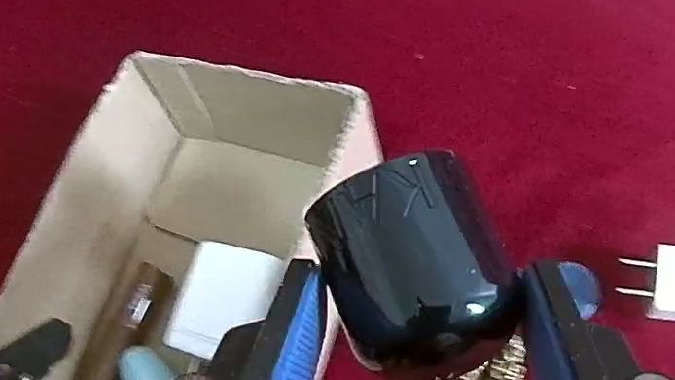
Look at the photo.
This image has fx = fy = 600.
Hey, how wide's the glossy dark blue-black container? Give it in m. Reply in plain English. To fit around the glossy dark blue-black container, the fingers should spread 0.034 m.
Which is nearer to us in this shot, the glossy dark blue-black container or the cardboard box @ <184, 154>? Reply in plain English. Looking at the glossy dark blue-black container and the cardboard box @ <184, 154>, what sits nearer the lens is the glossy dark blue-black container.
Not the pixel distance, the real one: how far is the glossy dark blue-black container @ <416, 269> from the cardboard box @ <184, 154>? Give it in m. Reply in plain English. The glossy dark blue-black container @ <416, 269> and the cardboard box @ <184, 154> sit about 0.229 m from each other.
